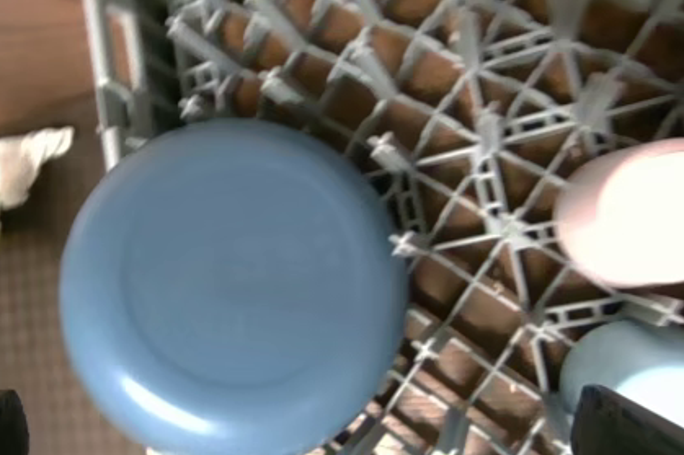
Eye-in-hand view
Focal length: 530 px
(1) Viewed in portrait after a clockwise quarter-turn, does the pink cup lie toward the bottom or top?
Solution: bottom
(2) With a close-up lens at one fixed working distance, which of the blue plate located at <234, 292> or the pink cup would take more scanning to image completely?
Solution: the blue plate
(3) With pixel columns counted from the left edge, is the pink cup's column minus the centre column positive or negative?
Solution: positive
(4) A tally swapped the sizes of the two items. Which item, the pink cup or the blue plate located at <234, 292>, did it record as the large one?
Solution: the pink cup
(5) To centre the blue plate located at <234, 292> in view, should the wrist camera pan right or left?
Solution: left
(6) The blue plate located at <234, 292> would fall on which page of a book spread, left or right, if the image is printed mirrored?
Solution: right
